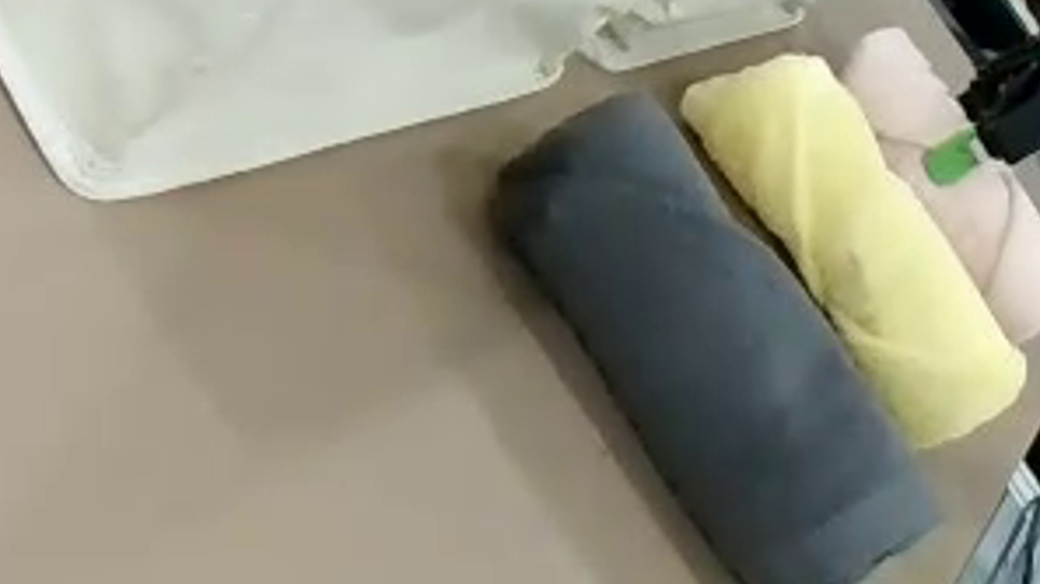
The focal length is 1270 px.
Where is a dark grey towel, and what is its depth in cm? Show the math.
Location: (758, 424)
Edge pixels: (565, 128), (862, 577)
Apparent span = sqrt((862 - 565)^2 + (577 - 128)^2) = 538 px
True span: about 20.3 cm
Depth = focal length * true span / apparent span = 1270 * 20.3 / 538 = 47.9 cm
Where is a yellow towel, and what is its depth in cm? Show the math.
Location: (782, 127)
Edge pixels: (742, 73), (986, 419)
Apparent span = sqrt((986 - 742)^2 + (419 - 73)^2) = 423 px
True span: about 21.4 cm
Depth = focal length * true span / apparent span = 1270 * 21.4 / 423 = 64.3 cm
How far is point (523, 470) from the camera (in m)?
0.455
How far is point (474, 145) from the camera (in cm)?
52.6
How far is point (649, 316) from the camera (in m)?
0.469
